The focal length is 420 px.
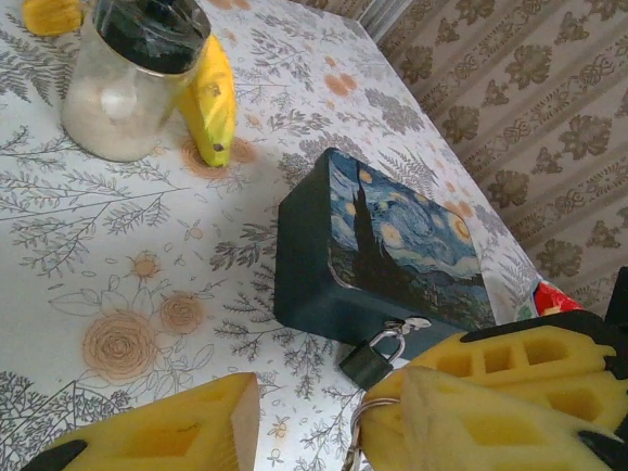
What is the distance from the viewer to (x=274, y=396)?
28.1 centimetres

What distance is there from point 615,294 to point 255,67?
1.424 ft

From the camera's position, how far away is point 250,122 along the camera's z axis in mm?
421

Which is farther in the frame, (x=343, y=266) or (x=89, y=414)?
(x=343, y=266)

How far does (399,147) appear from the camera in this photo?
23.24 inches

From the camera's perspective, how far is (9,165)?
0.846 feet

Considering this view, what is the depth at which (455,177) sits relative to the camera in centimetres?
65.0

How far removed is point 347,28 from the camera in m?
0.712

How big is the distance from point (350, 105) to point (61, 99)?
1.183ft

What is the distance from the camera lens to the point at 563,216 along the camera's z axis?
66.2 cm

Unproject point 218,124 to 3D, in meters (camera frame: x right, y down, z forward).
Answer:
(-0.071, -0.083, 0.317)

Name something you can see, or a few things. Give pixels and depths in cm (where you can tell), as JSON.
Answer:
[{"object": "banana", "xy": [213, 100], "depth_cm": 31.8}, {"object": "wire ring", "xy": [355, 450]}, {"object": "jar", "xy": [133, 84], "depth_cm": 25.4}, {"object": "padlock", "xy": [367, 359], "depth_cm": 31.2}, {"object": "blue starry tin box", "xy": [395, 246], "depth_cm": 31.9}]

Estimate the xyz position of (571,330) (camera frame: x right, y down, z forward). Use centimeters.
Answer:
(7.0, 2.6, 11.3)

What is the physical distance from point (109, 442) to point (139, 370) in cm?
19.2

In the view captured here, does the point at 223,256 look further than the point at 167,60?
Yes

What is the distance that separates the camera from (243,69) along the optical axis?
0.462 m

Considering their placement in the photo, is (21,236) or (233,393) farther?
(21,236)

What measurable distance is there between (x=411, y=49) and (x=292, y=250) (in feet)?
1.995
